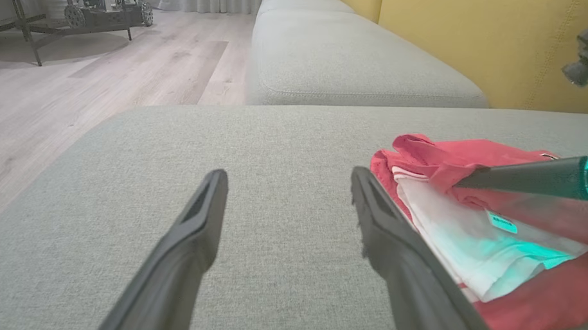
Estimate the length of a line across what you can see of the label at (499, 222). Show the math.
True size ≈ 2.4 cm
Opposite edges: (488, 217), (517, 230)
Size in the image = √((517 - 488)² + (230 - 217)²) = 32 px
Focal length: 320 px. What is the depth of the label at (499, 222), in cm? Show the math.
Distance from the camera = focal length × true size / size in the image = 320 × 2.4 / 32 = 24.0 cm
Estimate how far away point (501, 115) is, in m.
0.492
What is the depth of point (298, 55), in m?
0.799
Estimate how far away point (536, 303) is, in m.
0.205
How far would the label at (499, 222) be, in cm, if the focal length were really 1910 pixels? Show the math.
Distance from the camera = focal length × true size / size in the image = 1910 × 2.4 / 32 = 143.2 cm
